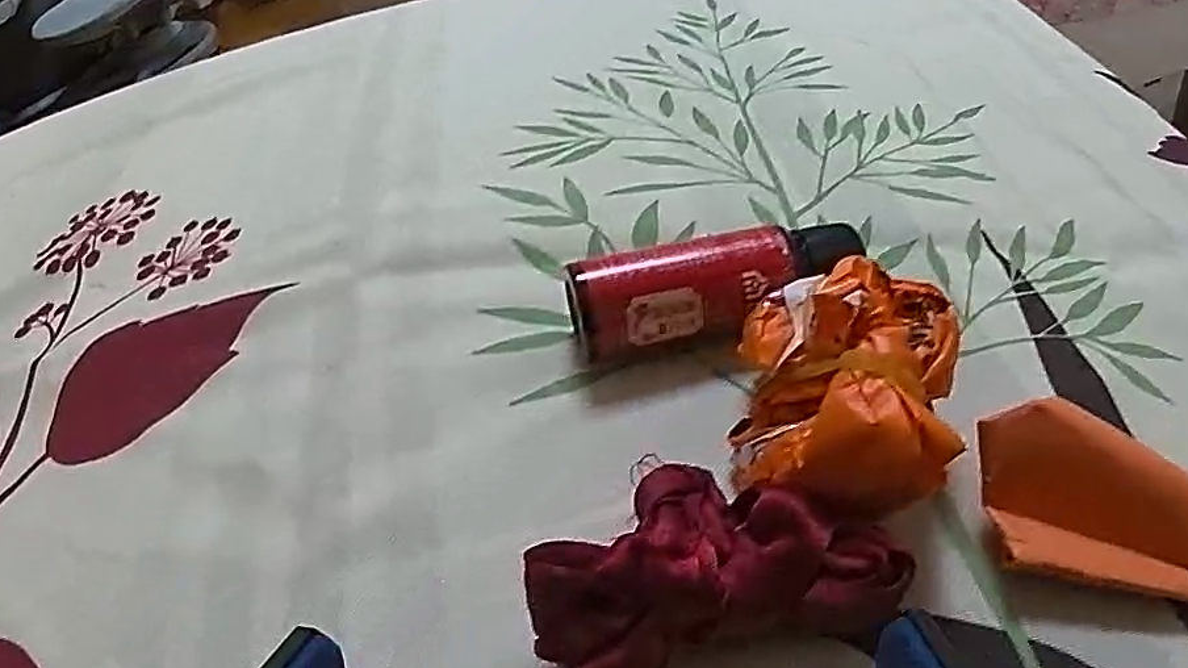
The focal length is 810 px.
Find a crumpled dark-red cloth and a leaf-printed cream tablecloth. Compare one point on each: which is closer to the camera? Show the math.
Crumpled dark-red cloth: pixel (703, 570), depth ~ 12.8 cm
Leaf-printed cream tablecloth: pixel (359, 353), depth ~ 20.2 cm
Comparison: 12.8 < 20.2
Closer: crumpled dark-red cloth
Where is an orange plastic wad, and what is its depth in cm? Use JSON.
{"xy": [848, 392], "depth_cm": 13.6}
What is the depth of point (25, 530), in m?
0.173
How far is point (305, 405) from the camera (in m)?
0.192
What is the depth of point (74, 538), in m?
0.170
